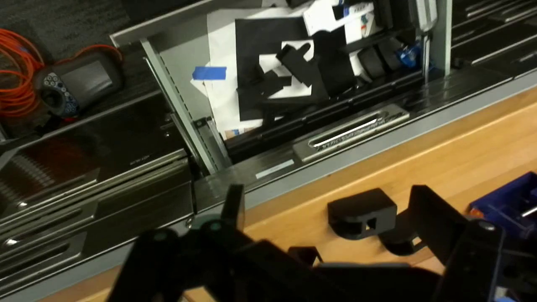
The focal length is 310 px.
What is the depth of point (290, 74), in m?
0.58
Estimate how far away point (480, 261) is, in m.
0.09
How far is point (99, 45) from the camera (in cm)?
108.4
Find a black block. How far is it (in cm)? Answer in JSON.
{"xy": [362, 214], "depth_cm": 40.6}
